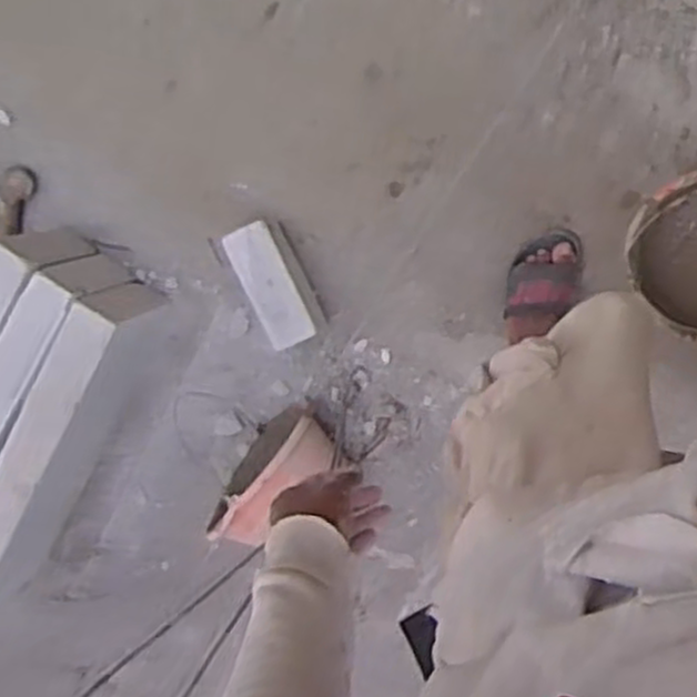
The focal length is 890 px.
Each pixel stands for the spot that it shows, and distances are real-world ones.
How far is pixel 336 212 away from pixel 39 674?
108.1 centimetres

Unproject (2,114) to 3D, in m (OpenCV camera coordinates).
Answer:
(-0.588, -0.405, 1.584)

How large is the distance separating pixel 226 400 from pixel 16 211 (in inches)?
19.00

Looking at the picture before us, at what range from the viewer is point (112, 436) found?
64.84 inches

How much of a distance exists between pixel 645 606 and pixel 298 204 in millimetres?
1201

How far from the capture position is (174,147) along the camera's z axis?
1.50 metres

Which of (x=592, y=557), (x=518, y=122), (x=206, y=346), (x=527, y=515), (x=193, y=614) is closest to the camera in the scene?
(x=592, y=557)

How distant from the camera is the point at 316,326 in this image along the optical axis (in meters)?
1.51

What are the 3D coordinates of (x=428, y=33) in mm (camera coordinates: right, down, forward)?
(127, -503, 1380)

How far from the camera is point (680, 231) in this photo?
1.23 metres

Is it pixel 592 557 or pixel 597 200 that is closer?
pixel 592 557

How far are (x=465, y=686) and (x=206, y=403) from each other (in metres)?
1.22

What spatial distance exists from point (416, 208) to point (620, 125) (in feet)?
1.15

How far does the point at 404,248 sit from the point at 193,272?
0.36 meters

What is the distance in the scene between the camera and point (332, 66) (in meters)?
1.43

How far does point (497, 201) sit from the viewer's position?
139.0cm

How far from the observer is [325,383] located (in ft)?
5.00

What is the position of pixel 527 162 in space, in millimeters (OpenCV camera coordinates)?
(279, -290, 1349)

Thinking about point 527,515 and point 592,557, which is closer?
point 592,557

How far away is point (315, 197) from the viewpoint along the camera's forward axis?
1480mm

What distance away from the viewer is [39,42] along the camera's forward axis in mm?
1559

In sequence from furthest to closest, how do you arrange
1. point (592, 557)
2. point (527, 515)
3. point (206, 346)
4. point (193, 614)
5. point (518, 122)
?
point (193, 614) > point (206, 346) > point (518, 122) > point (527, 515) > point (592, 557)

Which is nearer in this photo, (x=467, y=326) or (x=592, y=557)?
(x=592, y=557)
